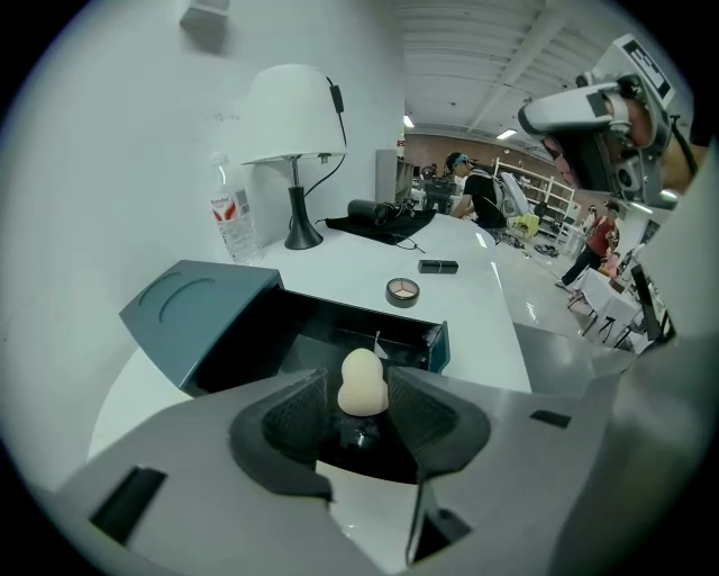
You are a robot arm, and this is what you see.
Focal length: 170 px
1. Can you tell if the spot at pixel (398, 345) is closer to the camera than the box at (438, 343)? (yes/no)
no
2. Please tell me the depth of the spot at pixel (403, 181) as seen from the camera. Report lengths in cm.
126.0 centimeters
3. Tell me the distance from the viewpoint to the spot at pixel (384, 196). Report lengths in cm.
105.1 centimeters
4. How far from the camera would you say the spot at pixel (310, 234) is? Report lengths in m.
0.389 meters
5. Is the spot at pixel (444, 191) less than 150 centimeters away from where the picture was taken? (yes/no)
no
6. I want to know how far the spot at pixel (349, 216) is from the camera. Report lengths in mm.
512 millimeters
